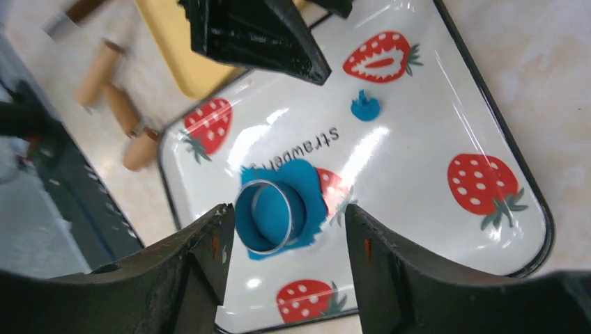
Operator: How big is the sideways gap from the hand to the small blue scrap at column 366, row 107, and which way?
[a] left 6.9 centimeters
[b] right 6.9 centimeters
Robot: [b]
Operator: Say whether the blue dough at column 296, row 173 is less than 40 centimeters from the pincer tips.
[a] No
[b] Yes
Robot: [b]
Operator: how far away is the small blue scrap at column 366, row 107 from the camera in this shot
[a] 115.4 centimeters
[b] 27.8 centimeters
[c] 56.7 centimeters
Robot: [b]
